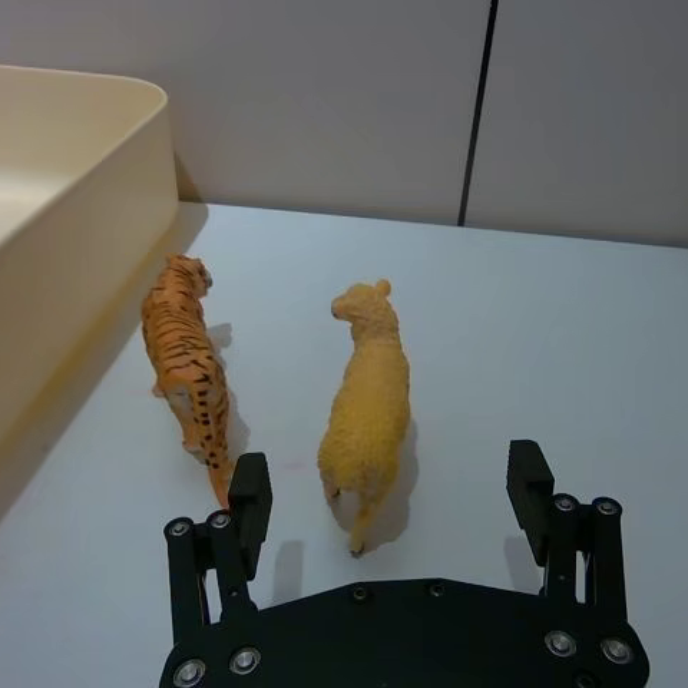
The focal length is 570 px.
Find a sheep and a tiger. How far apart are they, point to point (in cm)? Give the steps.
Sheep: at (367, 402), depth ≈ 19.0 cm
Tiger: at (187, 359), depth ≈ 20.6 cm
Gap in the image plane ≈ 6.8 cm
Depth gap = 20.6 - 19.0 = 1.6 cm
Straight-line distance = √(gap in the image plane² + depth gap²) = √(6.8² + 1.6²) = 7.0 cm
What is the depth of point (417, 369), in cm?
29.0
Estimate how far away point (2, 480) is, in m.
0.221
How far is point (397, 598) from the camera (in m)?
0.112
